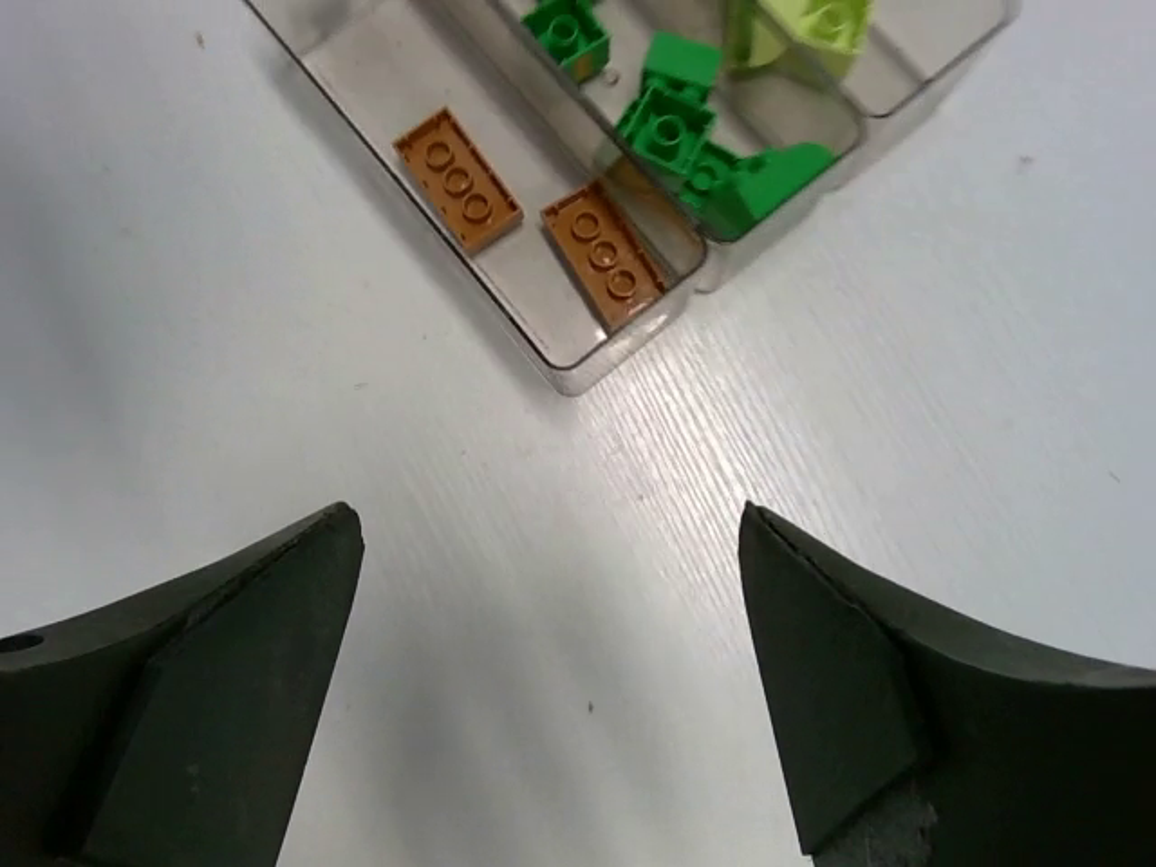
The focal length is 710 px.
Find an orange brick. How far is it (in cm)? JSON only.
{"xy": [475, 206], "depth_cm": 32.8}
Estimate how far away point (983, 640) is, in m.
0.081
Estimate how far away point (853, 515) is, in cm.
31.6
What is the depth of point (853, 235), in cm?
33.0
